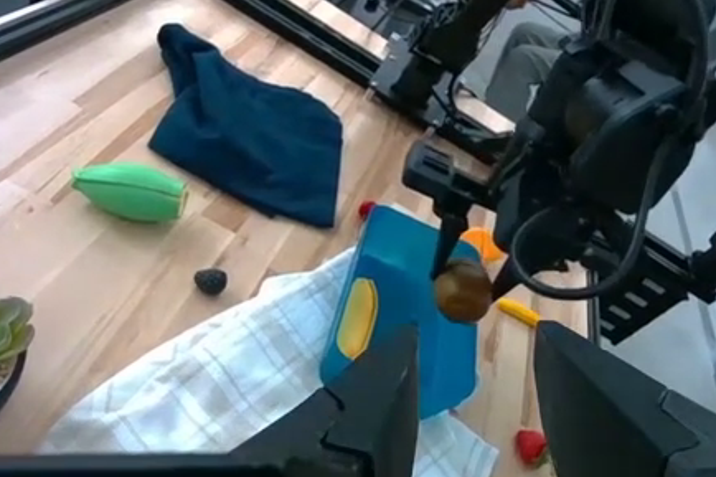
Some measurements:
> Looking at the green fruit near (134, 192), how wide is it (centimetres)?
4.9
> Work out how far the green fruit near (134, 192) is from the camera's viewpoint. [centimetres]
46.4
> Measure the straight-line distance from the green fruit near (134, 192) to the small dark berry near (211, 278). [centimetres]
9.9
